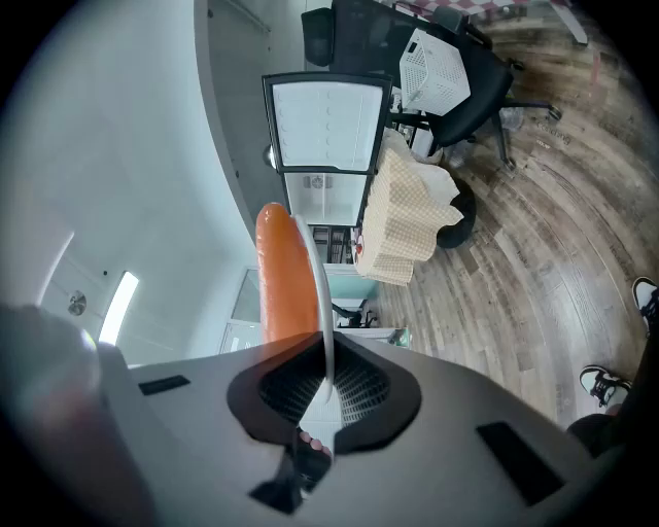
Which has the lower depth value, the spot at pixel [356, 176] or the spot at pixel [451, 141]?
The spot at pixel [451, 141].
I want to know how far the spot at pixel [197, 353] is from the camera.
147.4 cm.
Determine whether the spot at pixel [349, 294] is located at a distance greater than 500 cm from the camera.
No.
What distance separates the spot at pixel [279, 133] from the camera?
47.9 cm.
